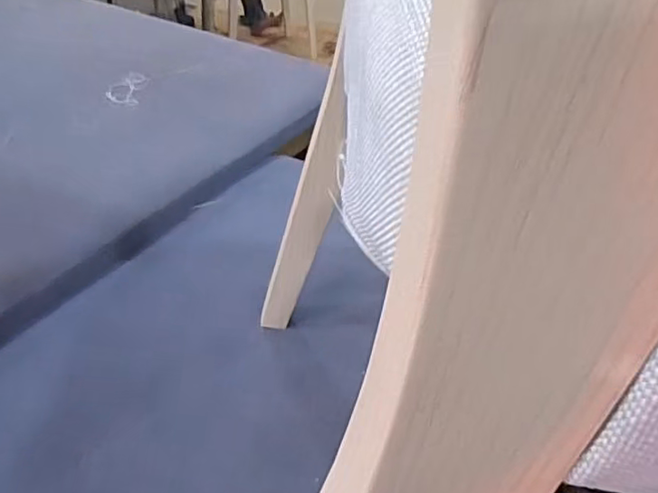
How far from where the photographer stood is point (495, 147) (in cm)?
9.3

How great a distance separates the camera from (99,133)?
0.977 metres

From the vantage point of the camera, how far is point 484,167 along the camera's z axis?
95 mm

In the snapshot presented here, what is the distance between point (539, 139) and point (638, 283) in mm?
36

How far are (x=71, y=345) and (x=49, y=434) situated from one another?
0.114m

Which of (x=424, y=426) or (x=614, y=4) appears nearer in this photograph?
(x=614, y=4)

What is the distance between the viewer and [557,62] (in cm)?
8.5

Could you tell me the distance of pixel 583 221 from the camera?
0.101 metres

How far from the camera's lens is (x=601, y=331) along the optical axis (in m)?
0.117

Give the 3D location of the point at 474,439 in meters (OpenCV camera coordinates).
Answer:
(0.032, 0.045, 0.138)

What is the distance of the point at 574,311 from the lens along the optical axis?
11.4 centimetres

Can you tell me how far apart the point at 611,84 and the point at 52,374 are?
62.3cm

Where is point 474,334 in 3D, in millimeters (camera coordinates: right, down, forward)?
(27, 17, 117)

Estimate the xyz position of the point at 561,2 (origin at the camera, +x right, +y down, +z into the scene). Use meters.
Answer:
(0.028, -0.030, 0.080)

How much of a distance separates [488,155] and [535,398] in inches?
2.42

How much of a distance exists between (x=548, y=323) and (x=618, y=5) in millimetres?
56

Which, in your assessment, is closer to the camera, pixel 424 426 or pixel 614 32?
pixel 614 32

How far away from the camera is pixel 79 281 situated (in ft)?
2.261

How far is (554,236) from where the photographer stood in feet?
0.338

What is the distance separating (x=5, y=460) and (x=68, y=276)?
248mm

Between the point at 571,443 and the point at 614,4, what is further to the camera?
the point at 571,443
